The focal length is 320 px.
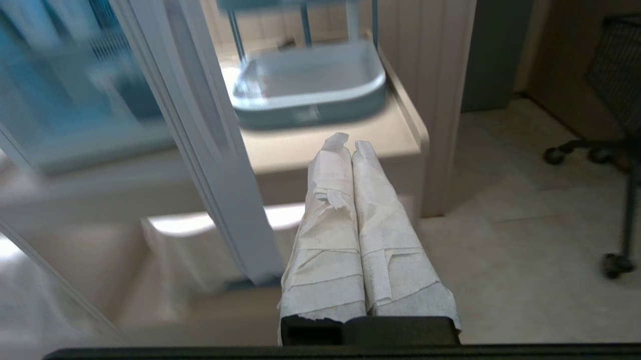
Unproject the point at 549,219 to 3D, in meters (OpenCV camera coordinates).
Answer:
(1.054, 0.176, 1.503)

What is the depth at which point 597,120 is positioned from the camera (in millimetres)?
1815

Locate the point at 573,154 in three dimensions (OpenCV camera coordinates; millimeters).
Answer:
(1398, -149, 1796)

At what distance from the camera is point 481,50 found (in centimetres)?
207.0

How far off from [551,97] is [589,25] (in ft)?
1.571

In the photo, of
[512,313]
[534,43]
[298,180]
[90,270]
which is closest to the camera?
[298,180]

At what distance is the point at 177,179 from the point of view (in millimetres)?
586

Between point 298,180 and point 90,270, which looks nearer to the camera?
point 298,180

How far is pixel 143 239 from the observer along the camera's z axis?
1.084 metres

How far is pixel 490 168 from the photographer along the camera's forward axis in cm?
178.9

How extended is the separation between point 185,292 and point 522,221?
145.2cm

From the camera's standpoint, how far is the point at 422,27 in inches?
42.89

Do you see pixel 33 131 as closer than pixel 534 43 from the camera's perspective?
Yes

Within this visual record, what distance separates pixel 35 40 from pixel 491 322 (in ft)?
5.034

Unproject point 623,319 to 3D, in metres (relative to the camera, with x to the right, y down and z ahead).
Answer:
(1.073, 0.488, 1.155)

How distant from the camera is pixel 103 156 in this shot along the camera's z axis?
0.647 meters

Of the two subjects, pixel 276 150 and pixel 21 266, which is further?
pixel 21 266

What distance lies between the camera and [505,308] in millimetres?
1230

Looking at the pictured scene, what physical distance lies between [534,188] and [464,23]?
0.997 metres

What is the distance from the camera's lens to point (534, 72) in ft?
7.533

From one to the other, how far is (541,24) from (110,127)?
2568 mm

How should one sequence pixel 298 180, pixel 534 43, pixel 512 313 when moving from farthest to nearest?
1. pixel 534 43
2. pixel 512 313
3. pixel 298 180

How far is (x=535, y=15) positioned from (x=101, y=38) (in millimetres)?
2465
